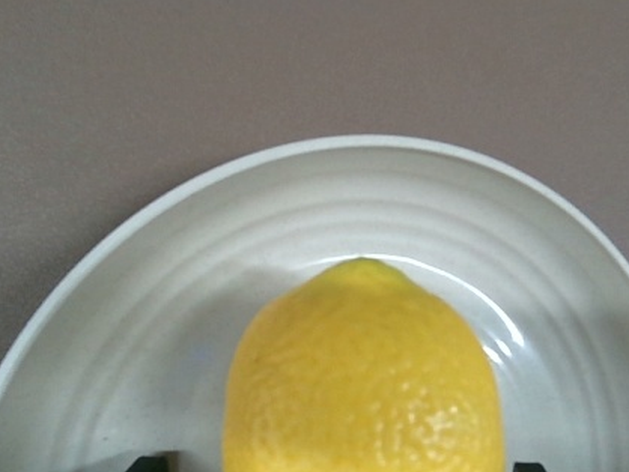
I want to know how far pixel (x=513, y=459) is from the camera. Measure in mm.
Roughly 171 mm
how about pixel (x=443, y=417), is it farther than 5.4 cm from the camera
Yes
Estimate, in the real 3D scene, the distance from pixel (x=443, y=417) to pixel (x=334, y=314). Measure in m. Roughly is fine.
Roughly 0.03 m
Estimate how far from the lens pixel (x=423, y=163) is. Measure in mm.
Roughly 152 mm
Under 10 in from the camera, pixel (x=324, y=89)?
Yes
